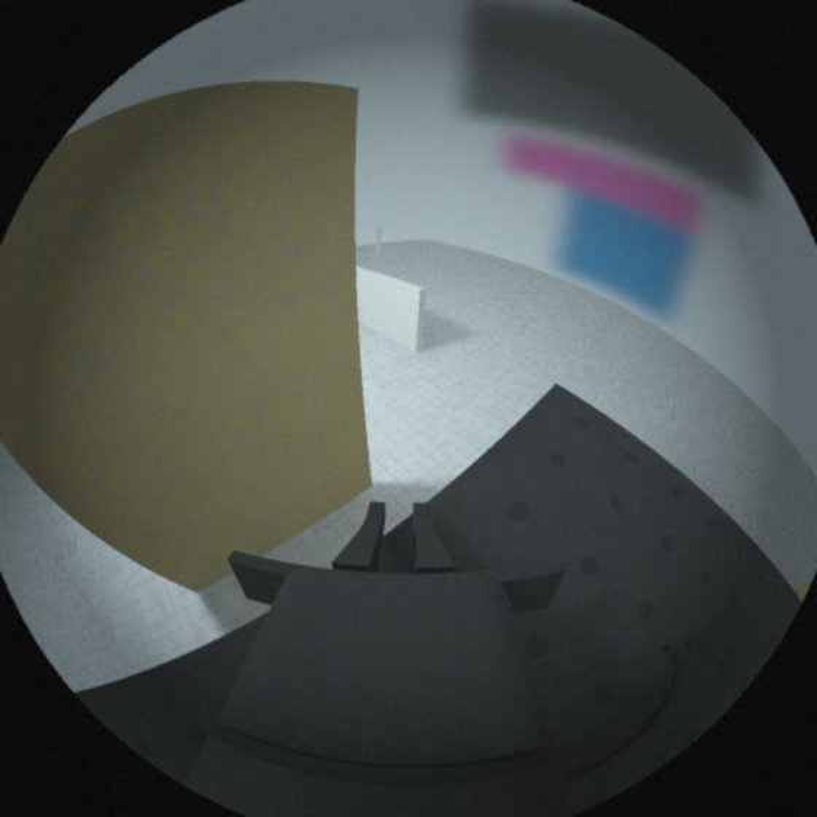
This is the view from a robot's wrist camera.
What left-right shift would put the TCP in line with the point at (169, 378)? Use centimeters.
33.6 to the left

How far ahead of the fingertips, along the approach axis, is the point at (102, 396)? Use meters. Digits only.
0.081

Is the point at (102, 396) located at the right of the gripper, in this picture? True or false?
False.

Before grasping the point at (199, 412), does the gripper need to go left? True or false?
True.

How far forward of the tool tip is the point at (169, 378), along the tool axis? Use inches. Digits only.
6.5

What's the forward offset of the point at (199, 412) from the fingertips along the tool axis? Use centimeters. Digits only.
21.2

